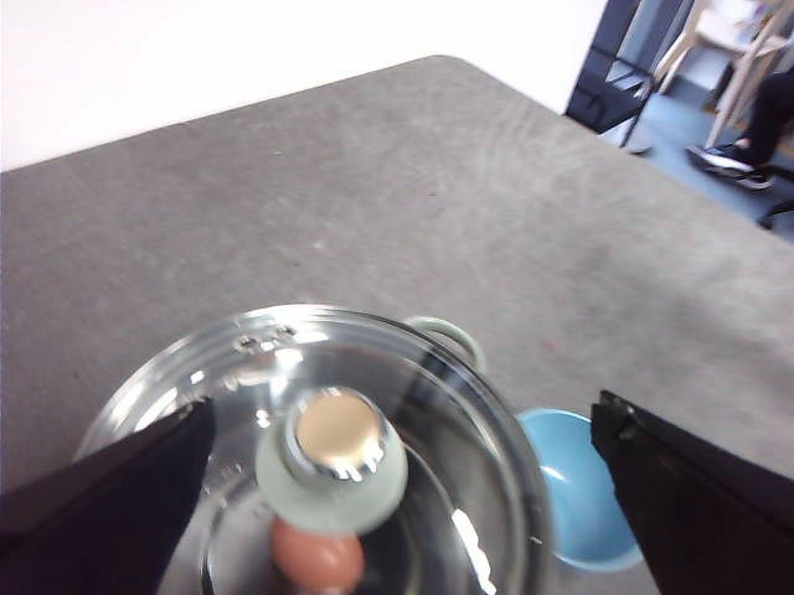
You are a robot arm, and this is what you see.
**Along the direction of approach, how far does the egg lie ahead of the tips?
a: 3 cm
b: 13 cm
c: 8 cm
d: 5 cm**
b

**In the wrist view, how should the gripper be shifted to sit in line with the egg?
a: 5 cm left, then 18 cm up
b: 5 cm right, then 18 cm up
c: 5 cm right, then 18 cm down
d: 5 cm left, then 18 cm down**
d

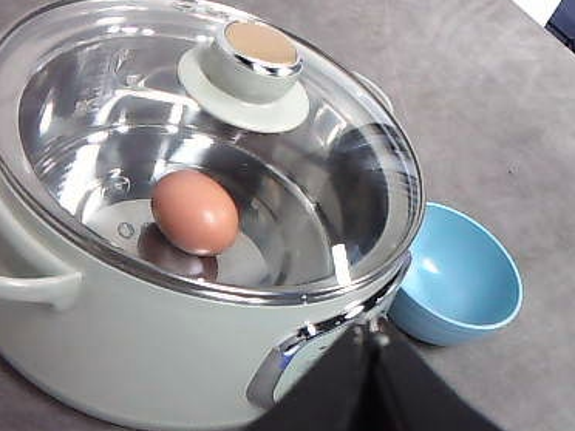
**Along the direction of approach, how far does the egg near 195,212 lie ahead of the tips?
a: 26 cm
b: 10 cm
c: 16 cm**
a

